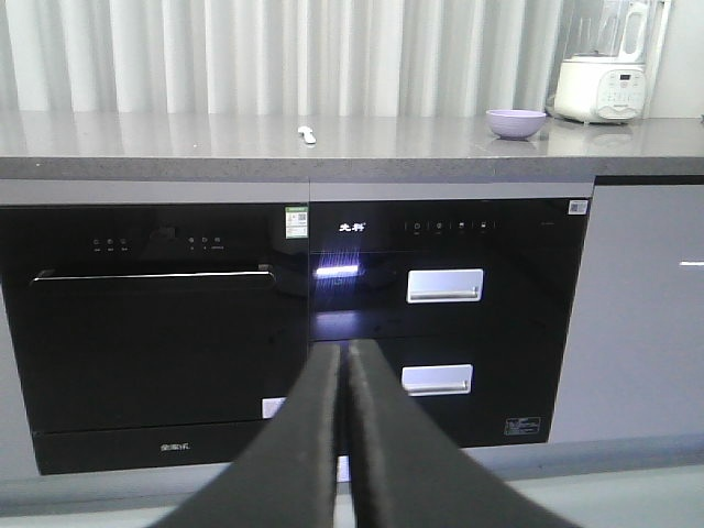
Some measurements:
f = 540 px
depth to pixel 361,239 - 1107 millimetres
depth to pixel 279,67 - 1605 millimetres
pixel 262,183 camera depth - 1041 millimetres
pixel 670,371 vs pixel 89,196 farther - pixel 670,371
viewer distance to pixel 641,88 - 1440 millimetres
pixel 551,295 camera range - 1169 millimetres
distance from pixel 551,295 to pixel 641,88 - 674 millimetres
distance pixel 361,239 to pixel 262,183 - 230 millimetres
